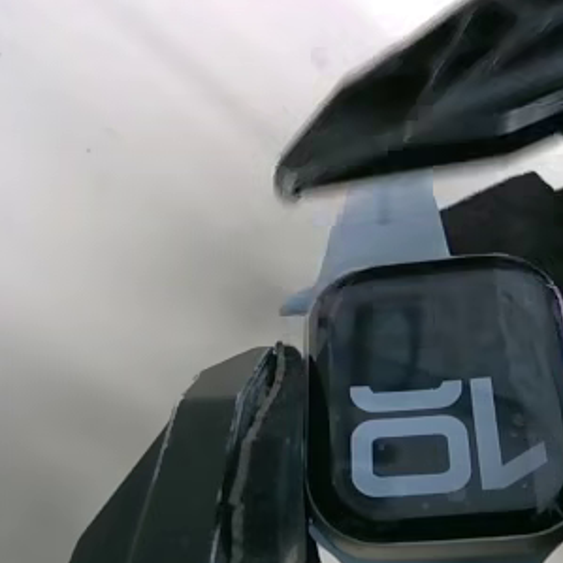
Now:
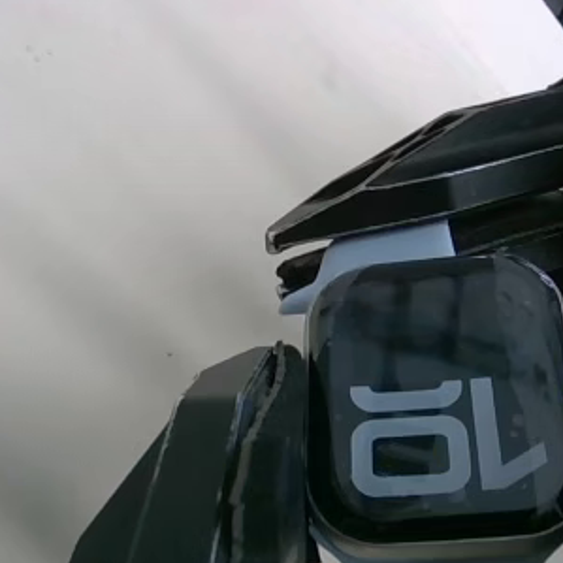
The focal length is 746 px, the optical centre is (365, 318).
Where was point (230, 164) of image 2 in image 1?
[213, 149]
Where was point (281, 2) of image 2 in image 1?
out of view
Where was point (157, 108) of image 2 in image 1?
[134, 95]
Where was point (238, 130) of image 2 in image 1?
[221, 114]
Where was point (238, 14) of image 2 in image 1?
out of view
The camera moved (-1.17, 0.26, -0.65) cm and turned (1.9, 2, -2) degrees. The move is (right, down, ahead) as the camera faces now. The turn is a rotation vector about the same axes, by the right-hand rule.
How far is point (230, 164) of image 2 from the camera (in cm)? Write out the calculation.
In image 1: (213, 149)
Lens distortion: small
With the camera's turn undone = (213, 149) rotated by (-1.9, -2, 2) degrees = (192, 168)
Disparity in x = 192 - 230 = -38 px
Pixels from centre = 192 - 365 = -173 px
Depth = (focal length * move right - pixels from centre * move ahead) / disparity = (746 * (-1.17) - (-173) * (-0.65)) / (-38) = (-872.82 - 112.45) / (-38) = -985.27 / (-38) = 25.9 cm
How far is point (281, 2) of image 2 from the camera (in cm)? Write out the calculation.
In image 1: out of view, so can't triangulate
Depth ≈ 34.0 cm
